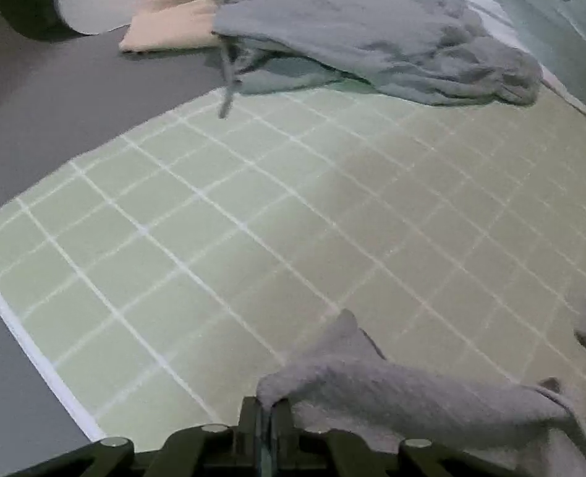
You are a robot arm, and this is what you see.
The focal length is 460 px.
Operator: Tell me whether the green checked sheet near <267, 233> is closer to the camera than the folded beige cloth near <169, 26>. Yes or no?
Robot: yes
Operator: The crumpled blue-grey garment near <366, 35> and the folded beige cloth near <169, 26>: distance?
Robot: 8 inches
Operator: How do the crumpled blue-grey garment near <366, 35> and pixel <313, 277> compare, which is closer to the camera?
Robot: pixel <313, 277>
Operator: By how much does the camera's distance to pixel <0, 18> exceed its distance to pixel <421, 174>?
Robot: 4 inches
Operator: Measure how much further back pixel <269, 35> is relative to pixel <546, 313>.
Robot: 4 inches
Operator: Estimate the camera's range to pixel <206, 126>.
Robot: 14 inches
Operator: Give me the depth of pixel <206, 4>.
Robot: 19 inches
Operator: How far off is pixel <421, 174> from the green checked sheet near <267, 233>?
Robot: 6 inches
